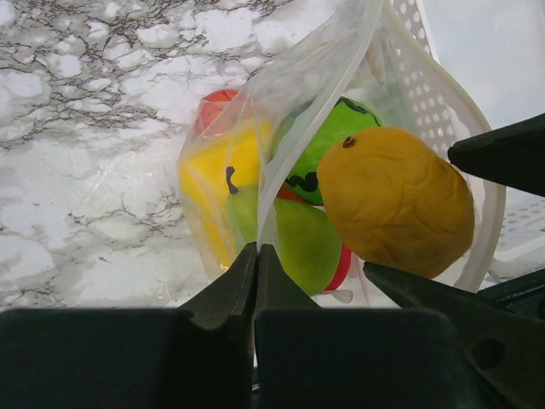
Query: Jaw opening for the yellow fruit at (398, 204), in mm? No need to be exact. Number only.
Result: 72
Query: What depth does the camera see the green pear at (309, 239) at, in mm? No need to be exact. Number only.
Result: 219
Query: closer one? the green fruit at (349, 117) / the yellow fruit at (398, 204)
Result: yellow fruit
